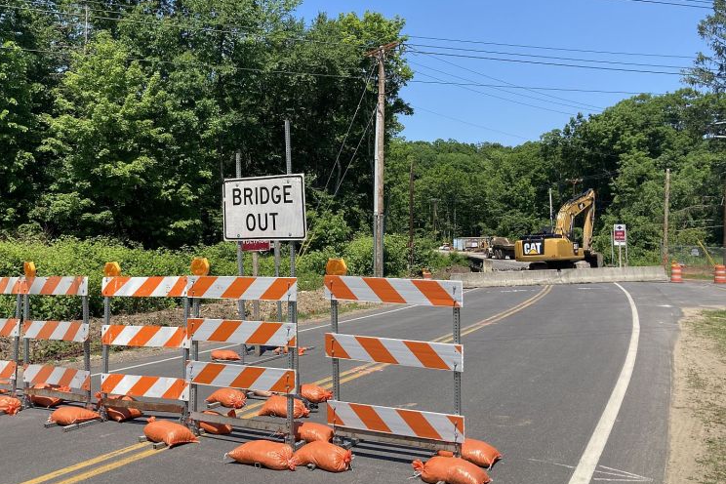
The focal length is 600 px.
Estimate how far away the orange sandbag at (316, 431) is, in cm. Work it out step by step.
Endpoints: (295, 433), (333, 433)
True size ≈ 37.8 cm
Size in pixels = 333 - 295 = 38 px
Distance from the camera = focal length * true size / size in pixels = 600 * 37.8 / 38 = 596.8 cm
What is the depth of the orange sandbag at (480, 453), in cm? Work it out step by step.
Endpoints: (462, 443), (497, 461)
True size ≈ 35.1 cm
Size in pixels = sqrt((497 - 462)^2 + (461 - 443)^2) = 39 px
Distance from the camera = focal length * true size / size in pixels = 600 * 35.1 / 39 = 540.0 cm
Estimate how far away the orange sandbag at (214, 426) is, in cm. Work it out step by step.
Endpoints: (198, 426), (232, 426)
True size ≈ 35.9 cm
Size in pixels = 232 - 198 = 34 px
Distance from the camera = focal length * true size / size in pixels = 600 * 35.9 / 34 = 633.5 cm
